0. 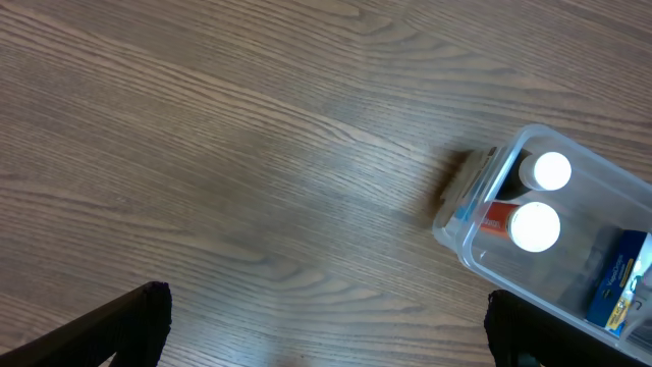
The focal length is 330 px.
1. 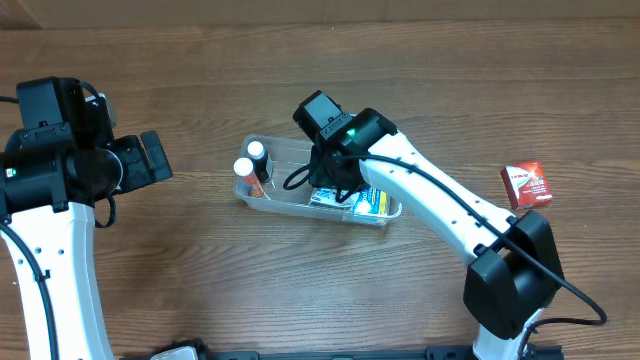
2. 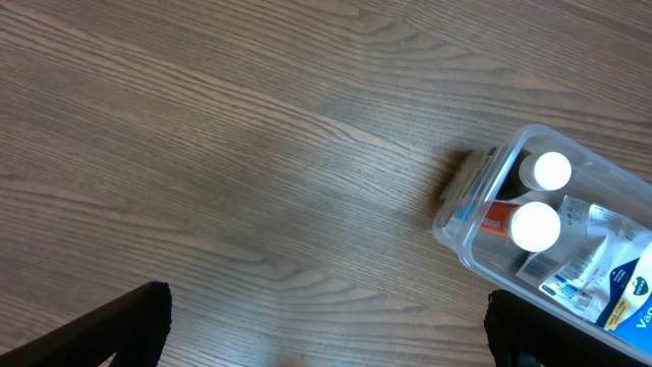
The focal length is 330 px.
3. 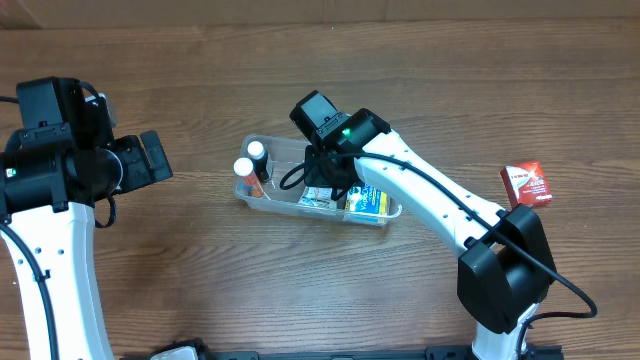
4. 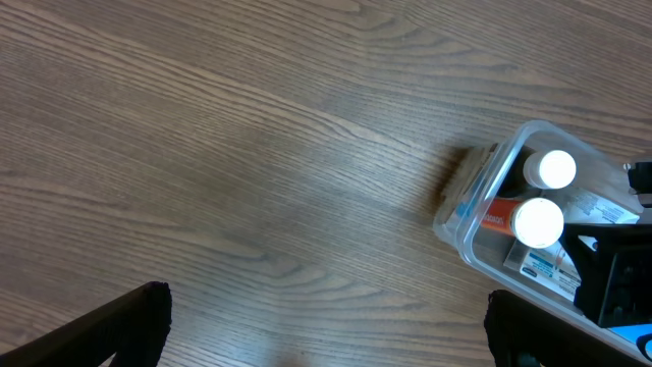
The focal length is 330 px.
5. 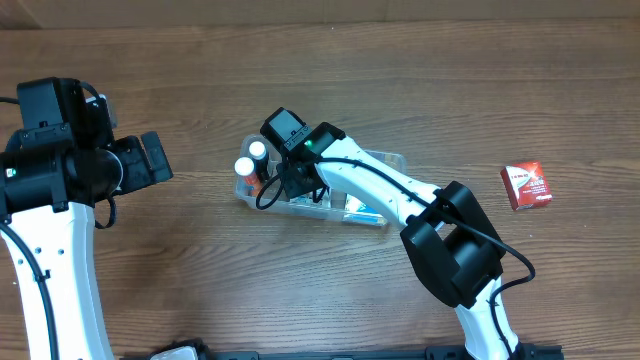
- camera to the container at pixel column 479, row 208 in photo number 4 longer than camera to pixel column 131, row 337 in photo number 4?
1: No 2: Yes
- 2
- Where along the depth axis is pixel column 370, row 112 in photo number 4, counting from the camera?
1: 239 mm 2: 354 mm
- 2
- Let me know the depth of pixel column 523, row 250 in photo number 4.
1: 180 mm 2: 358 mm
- 2
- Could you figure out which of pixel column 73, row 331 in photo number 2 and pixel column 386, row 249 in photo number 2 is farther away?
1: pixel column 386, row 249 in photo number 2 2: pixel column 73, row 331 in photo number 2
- 1
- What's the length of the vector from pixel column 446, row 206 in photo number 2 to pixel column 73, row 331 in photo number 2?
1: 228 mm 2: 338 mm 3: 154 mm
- 2
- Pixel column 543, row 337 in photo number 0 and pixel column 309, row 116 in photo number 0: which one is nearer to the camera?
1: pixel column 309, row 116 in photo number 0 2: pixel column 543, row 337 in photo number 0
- 2
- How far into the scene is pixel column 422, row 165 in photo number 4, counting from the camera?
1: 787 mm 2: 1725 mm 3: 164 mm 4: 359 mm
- 4
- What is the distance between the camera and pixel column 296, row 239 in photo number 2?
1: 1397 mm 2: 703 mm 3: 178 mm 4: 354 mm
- 4
